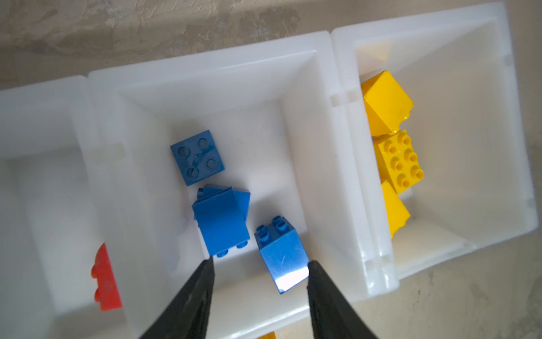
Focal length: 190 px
> Taking max over x of the image's centre point and the small yellow brick at (398, 213), which would be picked, the centre or the object?
The object.
> If a robot that mixes up left and right were told to grab the one on the left in this view, which of the blue brick at (196, 154) or the small yellow brick at (398, 213) would it grab?
The small yellow brick.
